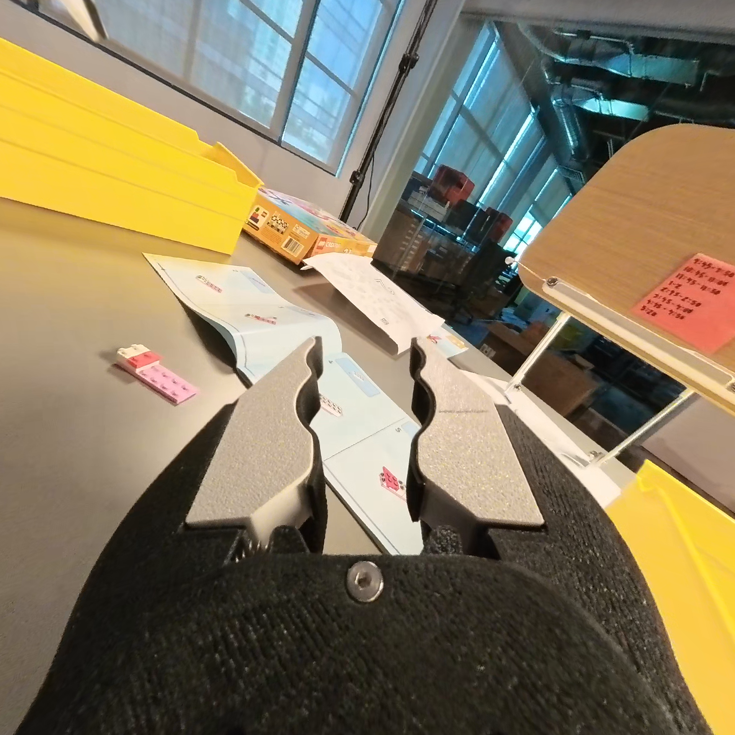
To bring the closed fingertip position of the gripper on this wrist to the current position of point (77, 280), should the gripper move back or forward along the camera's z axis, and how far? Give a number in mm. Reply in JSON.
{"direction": "forward", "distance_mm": 89}

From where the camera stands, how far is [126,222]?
0.336m

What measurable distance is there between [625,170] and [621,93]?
4457 mm

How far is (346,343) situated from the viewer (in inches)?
14.50

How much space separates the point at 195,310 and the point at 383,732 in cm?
28.8

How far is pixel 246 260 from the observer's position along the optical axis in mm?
432

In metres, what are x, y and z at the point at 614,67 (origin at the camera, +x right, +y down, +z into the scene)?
(2.250, -2.727, 2.808)

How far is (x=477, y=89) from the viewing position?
3804mm

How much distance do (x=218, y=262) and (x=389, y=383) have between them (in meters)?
0.263

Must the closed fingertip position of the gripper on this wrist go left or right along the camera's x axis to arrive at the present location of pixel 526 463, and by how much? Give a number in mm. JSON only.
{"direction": "right", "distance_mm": 39}

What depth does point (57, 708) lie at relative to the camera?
4.1 centimetres

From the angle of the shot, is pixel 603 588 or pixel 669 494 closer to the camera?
pixel 603 588

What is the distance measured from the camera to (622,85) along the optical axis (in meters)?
3.116

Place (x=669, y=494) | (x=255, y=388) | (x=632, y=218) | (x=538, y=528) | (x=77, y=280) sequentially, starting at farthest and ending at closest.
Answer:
(x=632, y=218), (x=77, y=280), (x=669, y=494), (x=255, y=388), (x=538, y=528)

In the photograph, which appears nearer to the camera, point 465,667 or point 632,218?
point 465,667

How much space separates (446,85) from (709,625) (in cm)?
416.0

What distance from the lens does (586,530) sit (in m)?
0.061

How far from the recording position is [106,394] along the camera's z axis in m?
0.176

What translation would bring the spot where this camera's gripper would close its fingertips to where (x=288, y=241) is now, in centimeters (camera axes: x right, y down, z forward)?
(-12.4, -18.5, 33.4)

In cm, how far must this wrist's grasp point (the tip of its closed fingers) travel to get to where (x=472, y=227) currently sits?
484.5

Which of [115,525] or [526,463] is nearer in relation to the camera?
[526,463]

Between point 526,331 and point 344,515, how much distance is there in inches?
126.42

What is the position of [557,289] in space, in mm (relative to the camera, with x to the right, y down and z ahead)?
(227, -93, 367)

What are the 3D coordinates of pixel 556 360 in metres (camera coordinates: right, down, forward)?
(1.560, -0.062, 2.546)

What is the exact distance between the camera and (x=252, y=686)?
0.040m

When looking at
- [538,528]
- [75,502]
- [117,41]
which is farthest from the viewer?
[117,41]
